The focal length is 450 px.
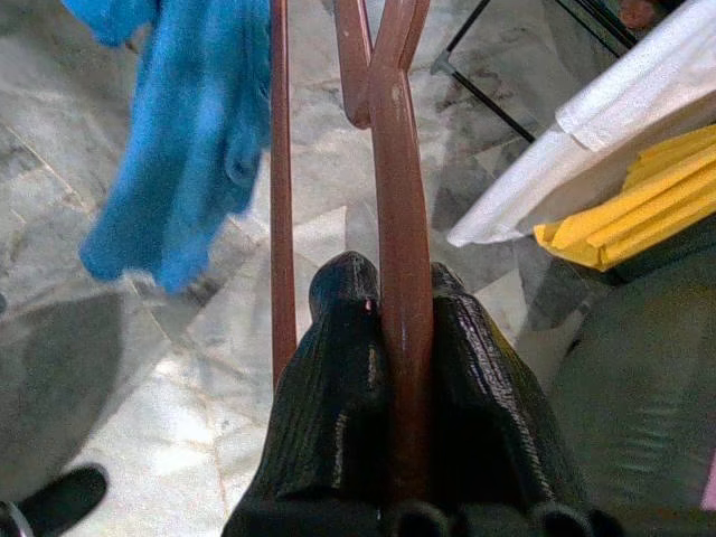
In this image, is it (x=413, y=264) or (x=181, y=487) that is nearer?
(x=413, y=264)

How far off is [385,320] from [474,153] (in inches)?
45.28

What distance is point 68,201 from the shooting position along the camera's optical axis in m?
0.756

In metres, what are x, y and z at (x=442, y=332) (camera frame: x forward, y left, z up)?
(0.069, -0.013, -0.010)

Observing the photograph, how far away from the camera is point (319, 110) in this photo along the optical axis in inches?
39.55

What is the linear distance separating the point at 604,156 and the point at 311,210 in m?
0.529

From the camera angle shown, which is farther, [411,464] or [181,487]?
[181,487]

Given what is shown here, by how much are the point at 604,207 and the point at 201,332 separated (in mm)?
691

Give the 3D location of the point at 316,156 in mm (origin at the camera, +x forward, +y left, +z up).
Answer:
(963, 90, 228)

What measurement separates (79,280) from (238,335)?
264 mm

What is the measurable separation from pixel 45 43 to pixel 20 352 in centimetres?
56.4

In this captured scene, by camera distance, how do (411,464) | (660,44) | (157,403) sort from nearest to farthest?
(411,464), (660,44), (157,403)

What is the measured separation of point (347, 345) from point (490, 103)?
1.280m

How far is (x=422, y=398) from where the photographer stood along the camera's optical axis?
0.216ft

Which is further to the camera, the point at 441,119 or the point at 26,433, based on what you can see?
the point at 441,119

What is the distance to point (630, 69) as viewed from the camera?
643 millimetres

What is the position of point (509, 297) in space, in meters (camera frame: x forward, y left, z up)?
(1.031, -0.341, -0.074)

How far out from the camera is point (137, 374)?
0.716 meters

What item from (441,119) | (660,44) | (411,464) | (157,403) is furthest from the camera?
(441,119)

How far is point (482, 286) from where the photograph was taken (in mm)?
1013

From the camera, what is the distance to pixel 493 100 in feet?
4.066

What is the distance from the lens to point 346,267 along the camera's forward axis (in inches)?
3.38

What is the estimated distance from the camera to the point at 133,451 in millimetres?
685
